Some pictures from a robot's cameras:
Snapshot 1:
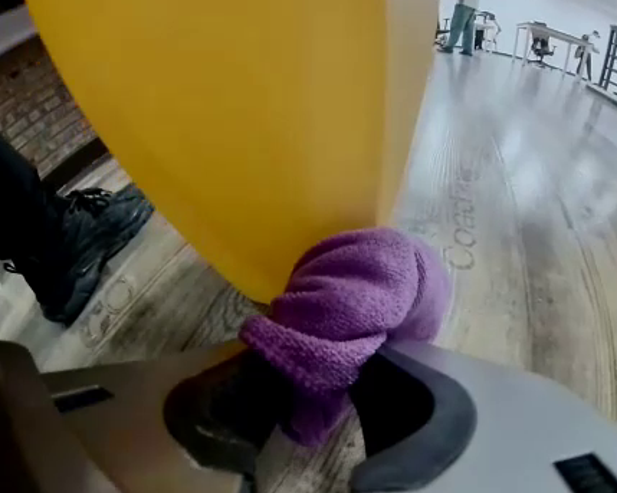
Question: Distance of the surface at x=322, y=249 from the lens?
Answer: approx. 0.103 m

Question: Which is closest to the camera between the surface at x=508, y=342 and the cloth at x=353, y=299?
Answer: the cloth at x=353, y=299

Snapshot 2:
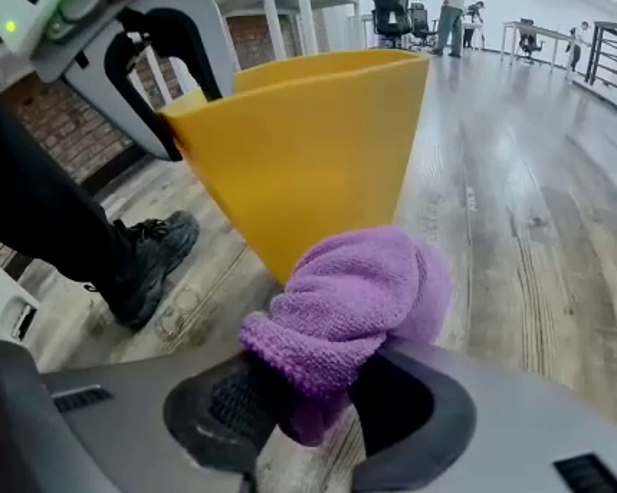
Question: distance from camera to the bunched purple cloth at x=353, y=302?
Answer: approx. 0.078 m

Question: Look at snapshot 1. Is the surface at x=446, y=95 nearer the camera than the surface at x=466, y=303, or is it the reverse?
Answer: the surface at x=466, y=303

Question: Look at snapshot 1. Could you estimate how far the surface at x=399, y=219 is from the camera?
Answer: approx. 0.249 m

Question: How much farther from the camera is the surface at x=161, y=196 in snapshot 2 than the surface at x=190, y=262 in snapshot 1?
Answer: 0.401 m

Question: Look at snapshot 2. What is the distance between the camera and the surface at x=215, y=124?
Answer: approx. 0.102 m

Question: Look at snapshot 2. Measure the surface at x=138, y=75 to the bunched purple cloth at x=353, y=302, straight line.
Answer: approx. 1.608 m

